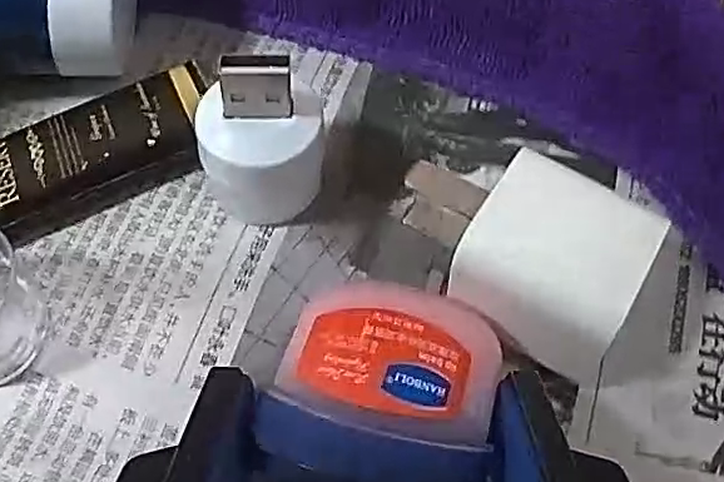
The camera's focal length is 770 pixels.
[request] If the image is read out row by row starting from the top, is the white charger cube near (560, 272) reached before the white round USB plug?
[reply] no
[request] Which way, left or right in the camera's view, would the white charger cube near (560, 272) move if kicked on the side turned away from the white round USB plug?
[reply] left
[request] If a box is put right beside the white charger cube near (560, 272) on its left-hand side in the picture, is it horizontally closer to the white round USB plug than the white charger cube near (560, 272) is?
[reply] yes
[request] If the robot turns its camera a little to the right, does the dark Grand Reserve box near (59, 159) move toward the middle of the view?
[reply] no
